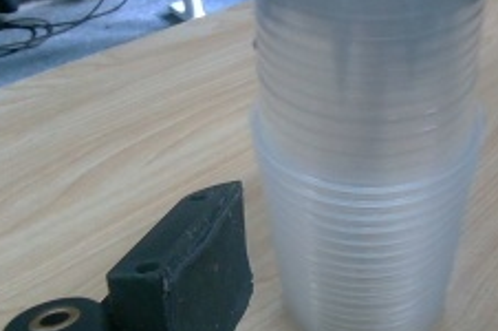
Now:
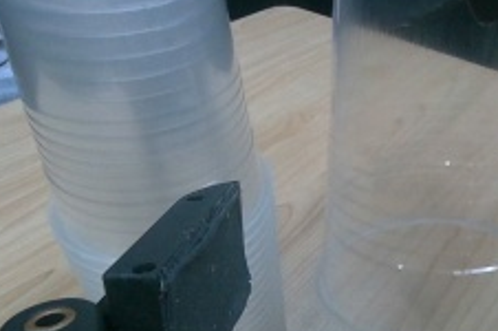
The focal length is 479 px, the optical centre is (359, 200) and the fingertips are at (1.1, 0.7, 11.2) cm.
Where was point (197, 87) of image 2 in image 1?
[438, 15]
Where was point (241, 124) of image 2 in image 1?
[467, 58]
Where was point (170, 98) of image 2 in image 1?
[406, 21]
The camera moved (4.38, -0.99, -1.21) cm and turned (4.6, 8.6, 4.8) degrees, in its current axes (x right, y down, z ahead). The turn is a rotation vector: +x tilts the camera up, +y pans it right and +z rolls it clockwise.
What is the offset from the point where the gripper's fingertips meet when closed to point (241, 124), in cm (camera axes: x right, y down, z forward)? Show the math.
Match in image 1: (467, 58)
Lens distortion: small
Without the rotation = (467, 58) rotated by (-4.6, -8.6, -4.8) degrees = (382, 96)
Shift in x = 382 - 241 = 141 px
Pixels from centre = 382 - 359 = 23 px
Depth = (focal length × move right - pixels from centre × move ahead) / shift = (479 × 4.38 - 23 × (-1.21)) / 141 = (2098.02 - (-27.83)) / 141 = 2125.85 / 141 = 15.1 cm
Right of the camera = (x - centre x) × depth / focal length = (241 - 359) × 15.1 / 479 = -3.7 cm
Down from the camera = (y - centre y) × depth / focal length = (124 - 200) × 15.1 / 479 = -2.4 cm
Offset = (right, down, depth) - fingertips = (-3.7, -2.4, 15.1) - (1.1, 0.7, 11.2) = (-4.8, -3.1, 3.9) cm
Between the fingers? no
